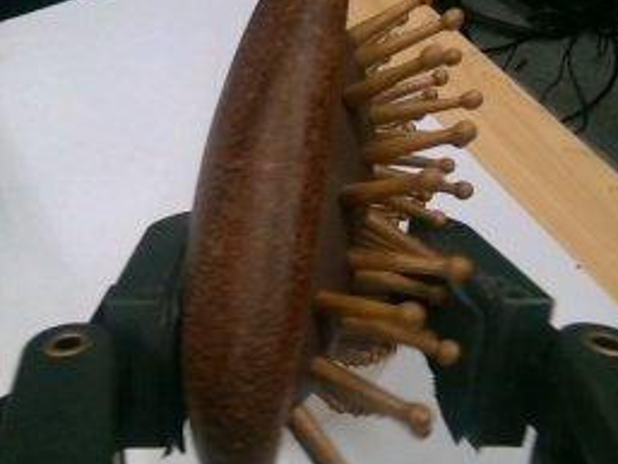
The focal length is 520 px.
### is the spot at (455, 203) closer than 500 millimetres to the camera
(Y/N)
Y

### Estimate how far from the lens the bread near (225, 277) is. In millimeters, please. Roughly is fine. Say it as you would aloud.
not found

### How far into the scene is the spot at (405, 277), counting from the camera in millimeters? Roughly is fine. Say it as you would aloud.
eighty-six millimetres

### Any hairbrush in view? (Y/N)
Y

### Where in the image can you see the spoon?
no spoon visible

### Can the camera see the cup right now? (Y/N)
N

